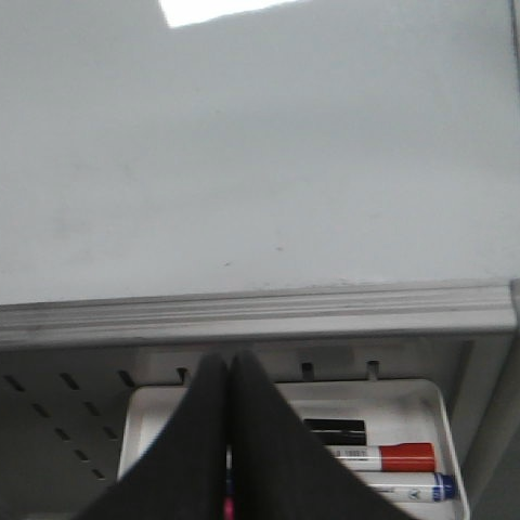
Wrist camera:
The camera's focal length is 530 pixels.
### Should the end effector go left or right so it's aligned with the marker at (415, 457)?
right

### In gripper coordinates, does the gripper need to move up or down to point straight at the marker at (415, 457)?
down

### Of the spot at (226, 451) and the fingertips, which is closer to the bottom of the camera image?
the spot at (226, 451)

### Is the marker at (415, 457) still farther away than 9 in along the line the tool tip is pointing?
no

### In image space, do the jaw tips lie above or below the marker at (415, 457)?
above

